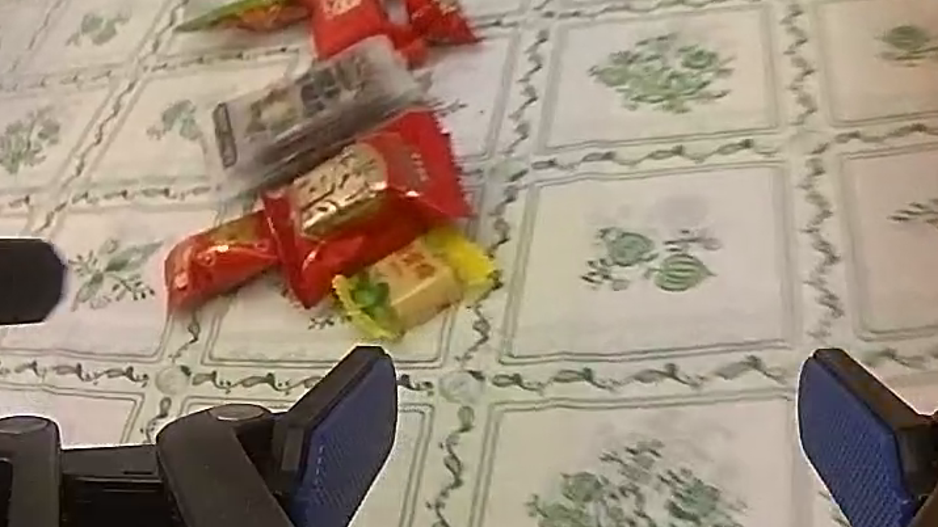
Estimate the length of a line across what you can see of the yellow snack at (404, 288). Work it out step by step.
Actual size ≈ 4.6 cm
Opposite edges: (348, 316), (482, 250)
Size in pixels = √((482 − 348)² + (316 − 250)²) = 149 px
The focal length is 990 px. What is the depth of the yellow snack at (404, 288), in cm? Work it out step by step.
Distance = focal length × actual size / size in pixels = 990 × 4.6 / 149 = 30.6 cm
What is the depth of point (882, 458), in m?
0.098
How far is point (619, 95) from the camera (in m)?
0.349
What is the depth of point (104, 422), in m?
0.276
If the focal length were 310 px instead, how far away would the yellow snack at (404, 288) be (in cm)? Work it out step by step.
Distance = focal length × actual size / size in pixels = 310 × 4.6 / 149 = 9.6 cm
